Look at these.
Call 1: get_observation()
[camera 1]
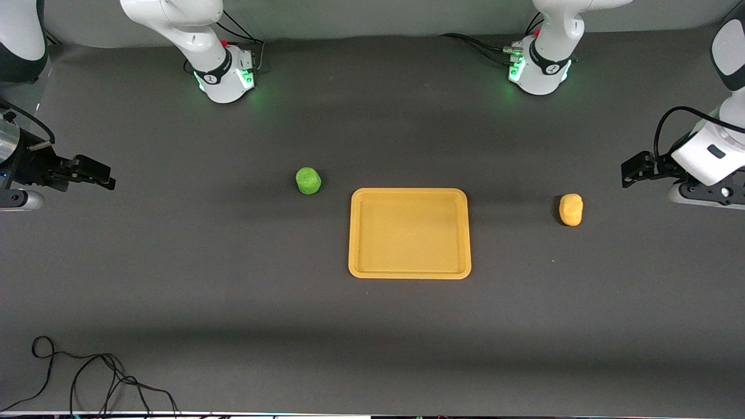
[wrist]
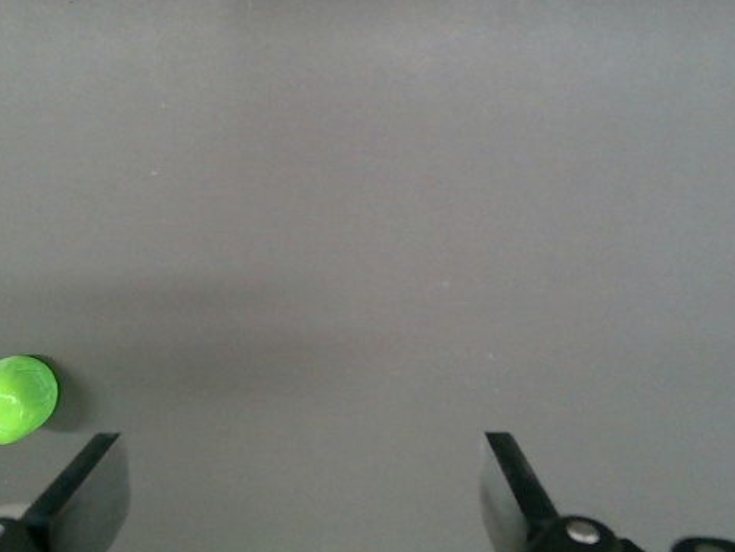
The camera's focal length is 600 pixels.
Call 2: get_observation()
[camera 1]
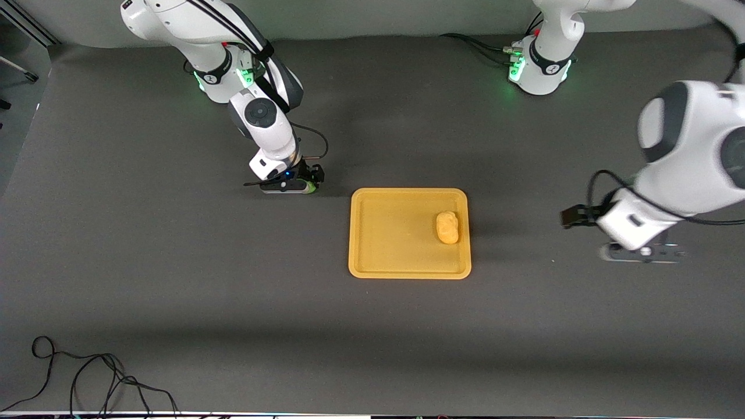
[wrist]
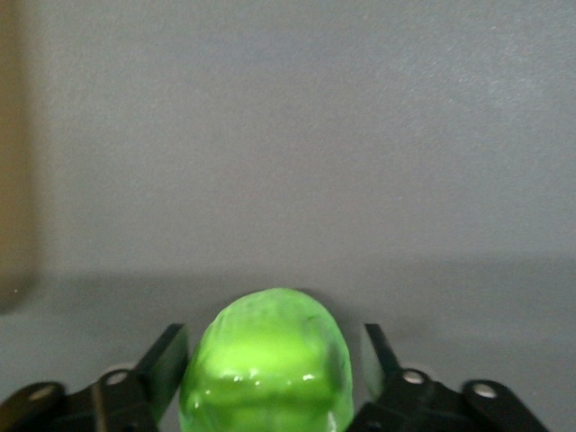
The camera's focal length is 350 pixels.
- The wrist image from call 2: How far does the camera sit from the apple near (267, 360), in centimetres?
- The distance between the lens and the apple near (267, 360) is 12.8 cm.
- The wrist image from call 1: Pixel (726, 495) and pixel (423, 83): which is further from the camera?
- Of pixel (726, 495) and pixel (423, 83), the one sitting further away is pixel (726, 495).
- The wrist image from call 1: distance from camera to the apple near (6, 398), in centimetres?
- The depth of the apple near (6, 398) is 53.0 cm.
